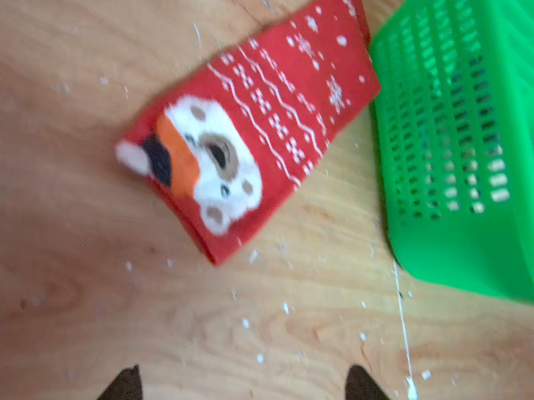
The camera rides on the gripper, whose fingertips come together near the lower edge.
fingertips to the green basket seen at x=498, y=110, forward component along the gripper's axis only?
The green basket seen at x=498, y=110: 9.2 centimeters.

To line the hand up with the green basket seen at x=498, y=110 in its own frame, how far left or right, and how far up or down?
The gripper should go 12.3 centimeters right and 5.6 centimeters up.

